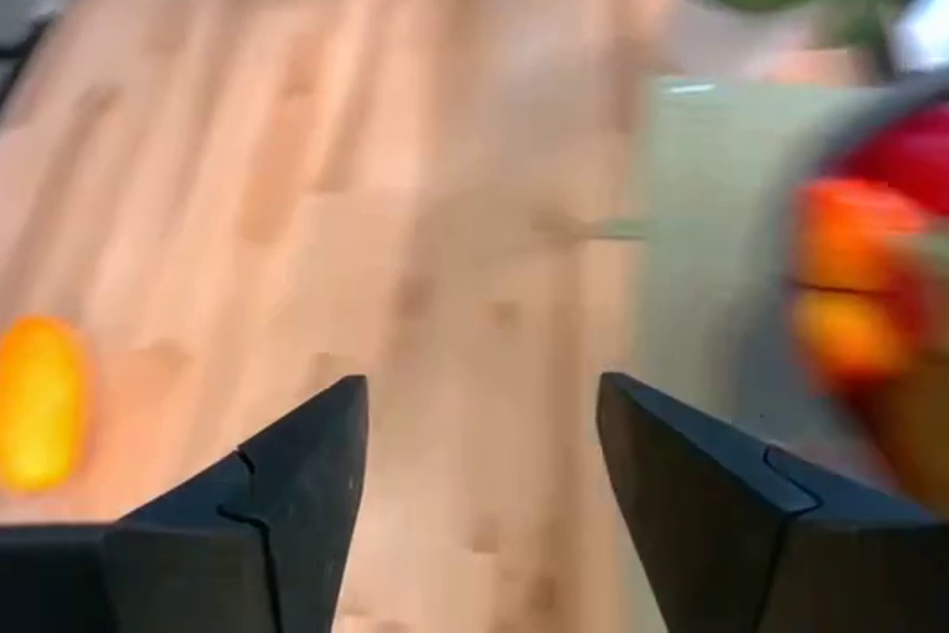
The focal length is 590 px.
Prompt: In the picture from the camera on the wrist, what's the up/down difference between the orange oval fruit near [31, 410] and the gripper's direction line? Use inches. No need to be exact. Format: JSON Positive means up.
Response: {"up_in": -5}

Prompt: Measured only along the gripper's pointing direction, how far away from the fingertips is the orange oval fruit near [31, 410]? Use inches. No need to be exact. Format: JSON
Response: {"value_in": 8}

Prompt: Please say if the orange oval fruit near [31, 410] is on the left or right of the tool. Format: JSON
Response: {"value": "left"}

